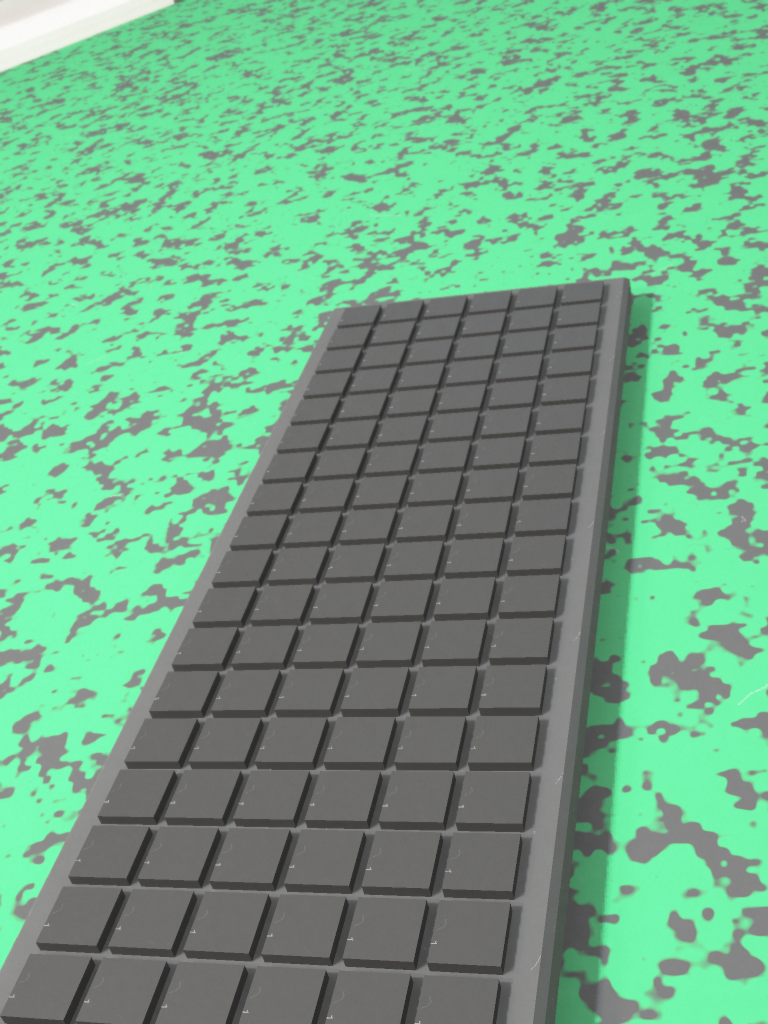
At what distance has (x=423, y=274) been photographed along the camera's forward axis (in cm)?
59.8

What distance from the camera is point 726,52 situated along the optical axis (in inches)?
30.22

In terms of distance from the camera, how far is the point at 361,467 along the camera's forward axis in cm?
43.9

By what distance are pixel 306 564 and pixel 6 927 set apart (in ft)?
0.448

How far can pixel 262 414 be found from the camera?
519mm

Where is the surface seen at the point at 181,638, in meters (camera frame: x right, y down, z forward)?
(-0.062, 0.039, 0.384)

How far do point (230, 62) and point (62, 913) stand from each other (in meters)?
0.851

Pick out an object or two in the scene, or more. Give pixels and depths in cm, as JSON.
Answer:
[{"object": "keyboard", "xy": [364, 697], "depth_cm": 34.0}]

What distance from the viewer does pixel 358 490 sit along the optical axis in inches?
16.70

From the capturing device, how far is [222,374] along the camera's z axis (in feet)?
1.827

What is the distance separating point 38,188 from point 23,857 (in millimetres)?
608

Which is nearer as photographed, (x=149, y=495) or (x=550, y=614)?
(x=550, y=614)

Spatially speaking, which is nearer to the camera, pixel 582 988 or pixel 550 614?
pixel 582 988

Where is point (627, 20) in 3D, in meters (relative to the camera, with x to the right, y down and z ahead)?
(0.168, -0.339, 0.869)

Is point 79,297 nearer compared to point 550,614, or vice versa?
point 550,614

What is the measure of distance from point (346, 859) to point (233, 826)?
0.036m

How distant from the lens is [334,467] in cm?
44.0

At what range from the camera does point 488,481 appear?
16.21 inches
